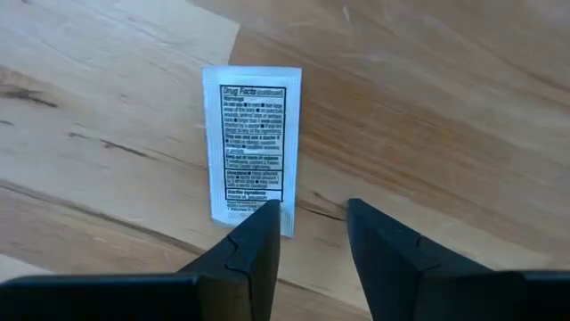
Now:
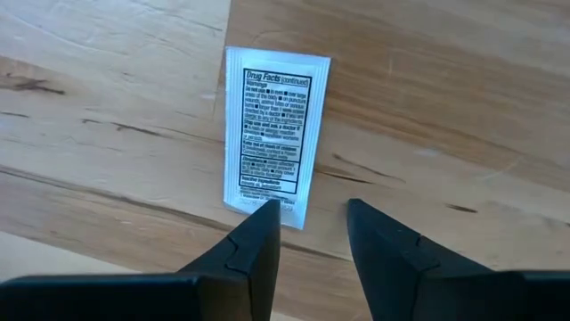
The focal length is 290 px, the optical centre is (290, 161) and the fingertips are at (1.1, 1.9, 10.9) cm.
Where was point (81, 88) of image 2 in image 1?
[74, 104]
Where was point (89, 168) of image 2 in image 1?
[69, 182]
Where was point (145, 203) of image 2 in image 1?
[122, 221]
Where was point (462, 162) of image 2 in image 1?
[428, 209]
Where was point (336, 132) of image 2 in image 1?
[316, 170]
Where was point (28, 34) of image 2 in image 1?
[31, 47]
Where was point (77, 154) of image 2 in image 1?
[58, 166]
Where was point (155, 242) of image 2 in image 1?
[127, 261]
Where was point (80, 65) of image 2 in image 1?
[78, 82]
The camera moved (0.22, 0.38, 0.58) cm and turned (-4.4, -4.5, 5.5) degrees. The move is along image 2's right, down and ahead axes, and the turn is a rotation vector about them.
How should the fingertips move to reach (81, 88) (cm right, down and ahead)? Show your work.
Match in image 1: (74, 104)
Lens distortion: small
Without the rotation = (74, 104) rotated by (4.4, 4.5, -5.5) degrees = (99, 103)
Shift in x = 99 - 81 = 18 px
Pixels from centre = 99 - 290 = -191 px
Depth = (focal length * move right - pixels from centre * move ahead) / shift = (290 * 0.22 - (-191) * 0.58) / 18 = (63.8 - (-110.78)) / 18 = 174.58 / 18 = 9.7 cm
Right of the camera = (x - centre x) * depth / focal length = (81 - 290) * 9.7 / 290 = -7.0 cm
Down from the camera = (y - centre y) * depth / focal length = (88 - 161) * 9.7 / 290 = -2.4 cm
Offset = (right, down, depth) - fingertips = (-7.0, -2.4, 9.7) - (1.1, 1.9, 10.9) = (-8.1, -4.3, -1.2) cm
Between the fingers? no
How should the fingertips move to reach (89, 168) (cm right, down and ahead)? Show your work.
Match in image 1: (69, 182)
Lens distortion: small
Without the rotation = (69, 182) rotated by (4.4, 4.5, -5.5) degrees = (106, 178)
Shift in x = 106 - 89 = 17 px
Pixels from centre = 106 - 290 = -184 px
Depth = (focal length * move right - pixels from centre * move ahead) / shift = (290 * 0.22 - (-184) * 0.58) / 17 = (63.8 - (-106.72)) / 17 = 170.52 / 17 = 10.0 cm
Right of the camera = (x - centre x) * depth / focal length = (89 - 290) * 10.0 / 290 = -6.9 cm
Down from the camera = (y - centre y) * depth / focal length = (168 - 161) * 10.0 / 290 = 0.2 cm
Offset = (right, down, depth) - fingertips = (-6.9, 0.2, 10.0) - (1.1, 1.9, 10.9) = (-8.0, -1.7, -0.9) cm
Between the fingers? no
